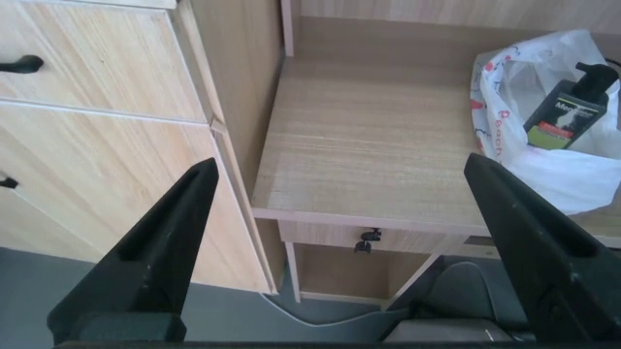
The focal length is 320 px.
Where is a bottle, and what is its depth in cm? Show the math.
Pixel: (574, 105)
Edge pixels: (553, 89), (591, 126)
Span in the image = sqrt((591 - 553)**2 + (126 - 89)**2) = 53 px
Actual span ~ 7.0 cm
Distance from the camera = focal length * actual span / span in the image = 320 * 7.0 / 53 = 42.3 cm
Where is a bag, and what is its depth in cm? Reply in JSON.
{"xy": [572, 174], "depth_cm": 38.0}
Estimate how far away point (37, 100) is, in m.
0.363
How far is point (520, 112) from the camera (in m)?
0.537
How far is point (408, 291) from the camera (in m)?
1.068
